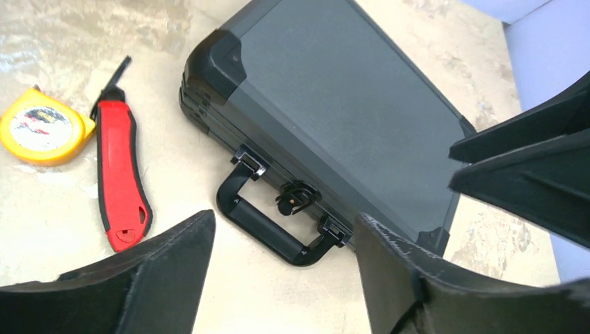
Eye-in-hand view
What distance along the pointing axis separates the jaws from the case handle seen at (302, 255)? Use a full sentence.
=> Counting only the direction the gripper points, the case handle seen at (302, 255) is ahead of the jaw tips by 6.9 cm.
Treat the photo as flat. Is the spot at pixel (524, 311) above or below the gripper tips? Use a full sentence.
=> The spot at pixel (524, 311) appears below the gripper tips in the photo.
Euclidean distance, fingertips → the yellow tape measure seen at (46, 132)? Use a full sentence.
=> Measured from the fingertips, the yellow tape measure seen at (46, 132) is 23.8 cm away.
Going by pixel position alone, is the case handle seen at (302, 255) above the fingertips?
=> No.
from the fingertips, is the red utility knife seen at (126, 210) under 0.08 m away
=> No
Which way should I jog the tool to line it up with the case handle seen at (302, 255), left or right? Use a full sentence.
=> In the photo, the case handle seen at (302, 255) is found to the right of the gripper.
